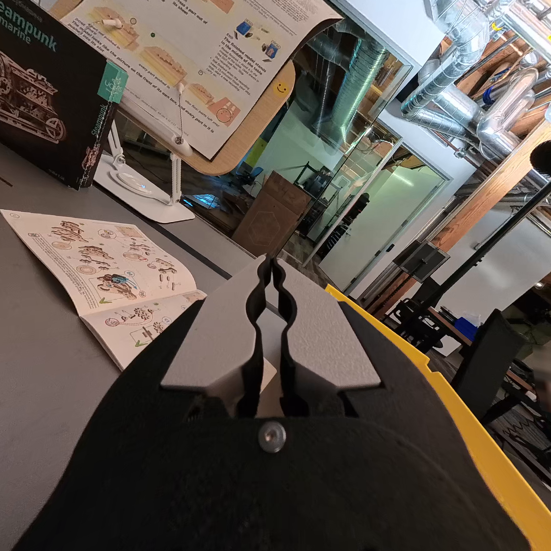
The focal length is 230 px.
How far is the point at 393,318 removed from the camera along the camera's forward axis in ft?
14.84

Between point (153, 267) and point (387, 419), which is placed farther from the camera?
point (153, 267)

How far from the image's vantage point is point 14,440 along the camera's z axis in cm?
12.0

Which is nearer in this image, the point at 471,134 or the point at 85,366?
the point at 85,366

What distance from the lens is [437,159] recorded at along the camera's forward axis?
3395 millimetres

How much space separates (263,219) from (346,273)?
7.438 ft

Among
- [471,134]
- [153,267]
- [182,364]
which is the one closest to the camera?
[182,364]

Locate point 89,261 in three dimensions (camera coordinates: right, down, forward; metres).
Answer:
(-0.190, -0.015, 0.236)

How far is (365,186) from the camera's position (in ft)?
12.50

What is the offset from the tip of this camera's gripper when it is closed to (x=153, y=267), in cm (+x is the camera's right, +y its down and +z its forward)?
(-14.8, 0.4, 13.0)

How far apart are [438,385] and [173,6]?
2.246 feet

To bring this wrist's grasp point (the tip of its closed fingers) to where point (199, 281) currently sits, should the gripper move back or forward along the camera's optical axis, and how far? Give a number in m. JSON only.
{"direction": "forward", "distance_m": 0.190}

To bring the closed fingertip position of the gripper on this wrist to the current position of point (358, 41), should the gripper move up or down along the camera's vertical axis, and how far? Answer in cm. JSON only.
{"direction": "up", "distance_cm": 295.0}

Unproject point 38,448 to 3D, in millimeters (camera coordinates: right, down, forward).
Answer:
(-126, 92, 123)

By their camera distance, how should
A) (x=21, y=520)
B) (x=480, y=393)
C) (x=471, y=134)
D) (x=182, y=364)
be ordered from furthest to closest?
(x=471, y=134)
(x=480, y=393)
(x=21, y=520)
(x=182, y=364)

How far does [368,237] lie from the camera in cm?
425.0

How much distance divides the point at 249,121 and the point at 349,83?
186.87 inches

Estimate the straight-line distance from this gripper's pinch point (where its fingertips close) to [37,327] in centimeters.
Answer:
17.9

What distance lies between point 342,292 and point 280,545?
14.560ft

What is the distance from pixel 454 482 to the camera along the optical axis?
0.153 ft

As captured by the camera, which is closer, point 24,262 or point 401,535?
point 401,535

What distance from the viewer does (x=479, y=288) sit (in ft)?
14.60

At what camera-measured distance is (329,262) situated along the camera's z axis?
477.7cm

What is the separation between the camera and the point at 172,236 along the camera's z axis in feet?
1.32

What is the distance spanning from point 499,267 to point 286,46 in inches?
225.15

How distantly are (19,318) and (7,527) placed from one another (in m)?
0.12

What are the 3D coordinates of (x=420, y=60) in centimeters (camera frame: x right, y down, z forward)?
(130.2, -193.1, 207.6)
